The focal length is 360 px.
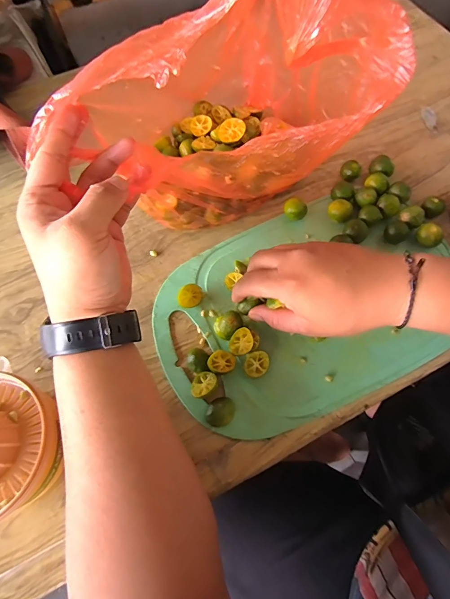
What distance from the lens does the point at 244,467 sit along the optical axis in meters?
0.316

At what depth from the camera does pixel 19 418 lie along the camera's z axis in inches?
11.26

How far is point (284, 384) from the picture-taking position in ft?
1.117

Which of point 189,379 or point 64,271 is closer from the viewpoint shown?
point 64,271

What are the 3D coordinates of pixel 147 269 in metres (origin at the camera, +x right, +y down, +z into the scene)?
(-0.085, -0.033, 0.393)

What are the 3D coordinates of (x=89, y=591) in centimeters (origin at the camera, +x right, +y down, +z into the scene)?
(-8.4, 18.1, 22.2)

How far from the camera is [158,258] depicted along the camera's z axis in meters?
0.399

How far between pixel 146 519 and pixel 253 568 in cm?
24.1

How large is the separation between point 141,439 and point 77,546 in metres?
0.075

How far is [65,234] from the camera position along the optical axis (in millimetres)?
225

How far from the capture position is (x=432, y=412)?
0.367m

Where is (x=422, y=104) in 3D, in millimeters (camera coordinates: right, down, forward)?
(267, -264, 486)

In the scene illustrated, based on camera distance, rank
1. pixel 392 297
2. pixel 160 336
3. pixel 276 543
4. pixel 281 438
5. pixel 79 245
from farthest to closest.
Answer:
1. pixel 276 543
2. pixel 160 336
3. pixel 281 438
4. pixel 392 297
5. pixel 79 245

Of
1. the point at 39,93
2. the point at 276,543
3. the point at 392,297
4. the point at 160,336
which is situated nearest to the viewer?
the point at 392,297

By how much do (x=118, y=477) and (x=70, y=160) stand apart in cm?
23.6

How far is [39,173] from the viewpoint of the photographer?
9.98 inches

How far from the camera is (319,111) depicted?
0.388 meters

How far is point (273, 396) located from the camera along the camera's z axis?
13.26 inches

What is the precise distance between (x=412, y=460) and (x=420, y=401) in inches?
2.60

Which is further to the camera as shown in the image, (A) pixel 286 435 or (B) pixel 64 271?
(A) pixel 286 435

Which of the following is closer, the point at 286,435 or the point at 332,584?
the point at 286,435

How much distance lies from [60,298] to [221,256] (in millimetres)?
191

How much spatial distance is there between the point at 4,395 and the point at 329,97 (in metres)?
0.411
